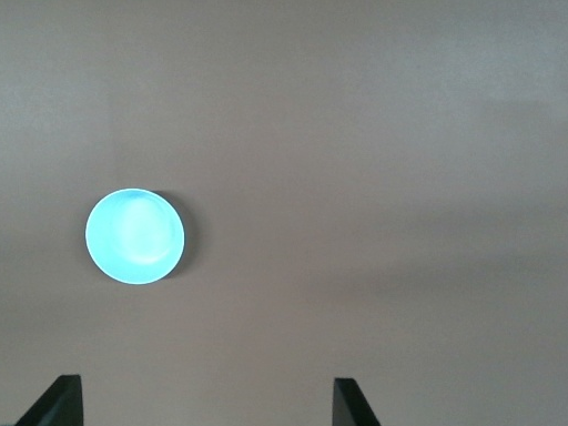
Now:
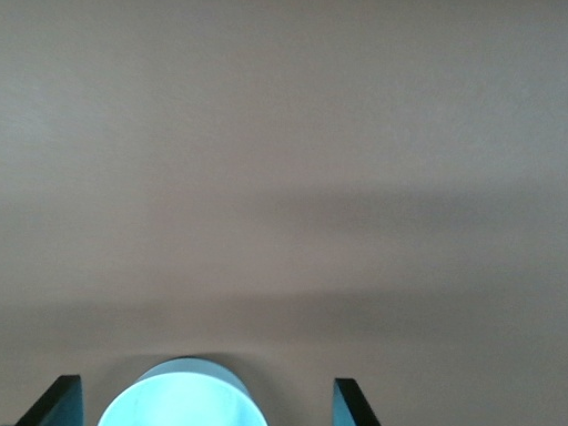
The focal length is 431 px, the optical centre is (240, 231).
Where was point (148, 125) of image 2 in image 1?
[106, 59]
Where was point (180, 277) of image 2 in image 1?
[130, 146]
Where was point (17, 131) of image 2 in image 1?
[34, 66]
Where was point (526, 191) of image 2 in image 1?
[323, 84]
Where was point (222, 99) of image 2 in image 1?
[146, 41]
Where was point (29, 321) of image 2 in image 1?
[47, 177]
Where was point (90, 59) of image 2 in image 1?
[72, 23]
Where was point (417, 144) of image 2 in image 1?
[257, 60]
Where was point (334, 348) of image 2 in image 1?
[222, 184]
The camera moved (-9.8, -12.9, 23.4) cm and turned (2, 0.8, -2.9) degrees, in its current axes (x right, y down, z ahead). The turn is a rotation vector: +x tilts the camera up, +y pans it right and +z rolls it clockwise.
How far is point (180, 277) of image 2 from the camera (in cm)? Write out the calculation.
In image 1: (130, 146)
Lens distortion: small
Without the rotation = (130, 146) rotated by (-2, -0.8, 2.9) degrees = (128, 156)
Disparity in y = 156 - 277 = -121 px
Pixels from centre = 156 - 231 = -75 px
Depth = (focal length × move down - pixels from centre × move ahead) / disparity = (431 × (-12.9) - (-75) × 23.4) / (-121) = (-5559.9 - (-1755)) / (-121) = -3804.9 / (-121) = 31.4 cm
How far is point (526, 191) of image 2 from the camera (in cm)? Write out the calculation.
In image 1: (323, 84)
Lens distortion: small
Without the rotation = (323, 84) rotated by (-2, -0.8, 2.9) degrees = (323, 105)
Disparity in x = 323 - 526 = -203 px
Pixels from centre = 323 - 240 = 83 px
Depth = (focal length × move right - pixels from centre × move ahead) / disparity = (431 × (-9.8) - 83 × 23.4) / (-203) = (-4223.8 - 1942.2) / (-203) = -6166 / (-203) = 30.4 cm
